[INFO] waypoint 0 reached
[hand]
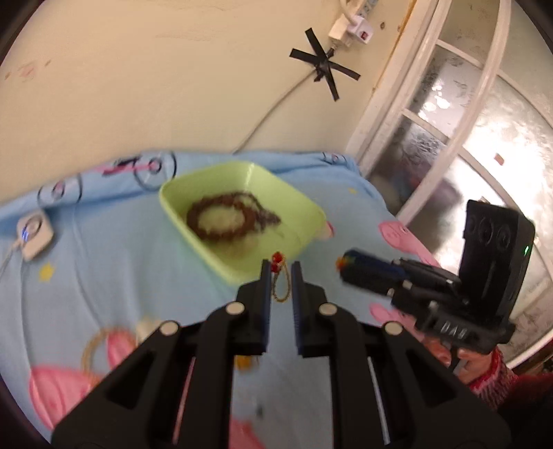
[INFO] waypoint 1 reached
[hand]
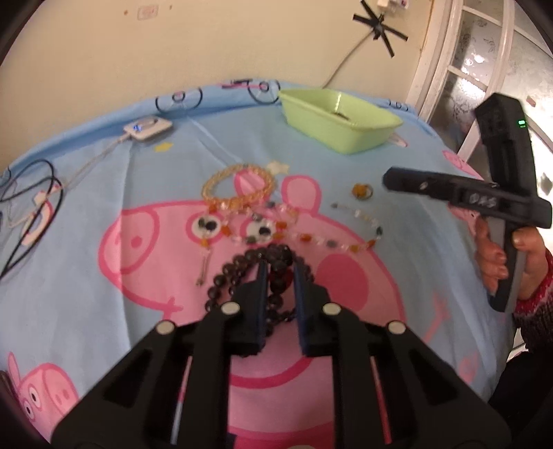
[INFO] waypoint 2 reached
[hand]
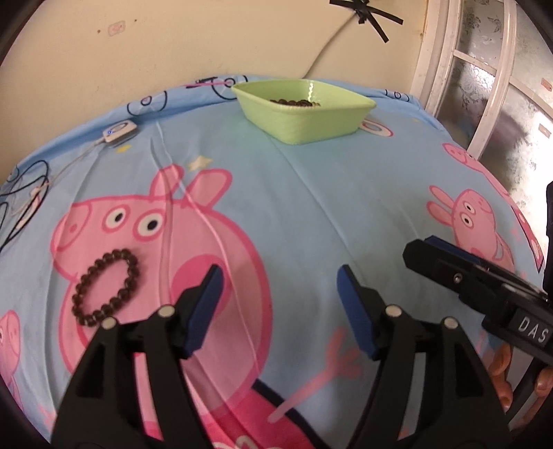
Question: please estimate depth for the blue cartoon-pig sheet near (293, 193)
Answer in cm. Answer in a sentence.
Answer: The depth is 18.6 centimeters.

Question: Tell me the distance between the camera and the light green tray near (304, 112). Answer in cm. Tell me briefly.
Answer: Estimated at 20.2 centimeters.

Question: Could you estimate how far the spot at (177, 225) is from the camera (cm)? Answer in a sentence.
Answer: It's about 15.6 centimeters away.

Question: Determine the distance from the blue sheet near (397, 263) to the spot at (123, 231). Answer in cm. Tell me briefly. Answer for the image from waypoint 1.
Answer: 24.0 centimeters

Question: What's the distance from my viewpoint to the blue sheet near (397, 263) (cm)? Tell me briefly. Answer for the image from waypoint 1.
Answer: Approximately 16.4 centimeters.

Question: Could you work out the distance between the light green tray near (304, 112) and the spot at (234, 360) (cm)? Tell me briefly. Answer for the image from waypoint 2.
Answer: Approximately 22.2 centimeters.

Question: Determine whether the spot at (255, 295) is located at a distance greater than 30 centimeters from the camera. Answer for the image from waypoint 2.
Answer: Nope.

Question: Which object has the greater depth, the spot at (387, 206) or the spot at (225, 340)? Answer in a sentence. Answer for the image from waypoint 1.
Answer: The spot at (387, 206) is more distant.

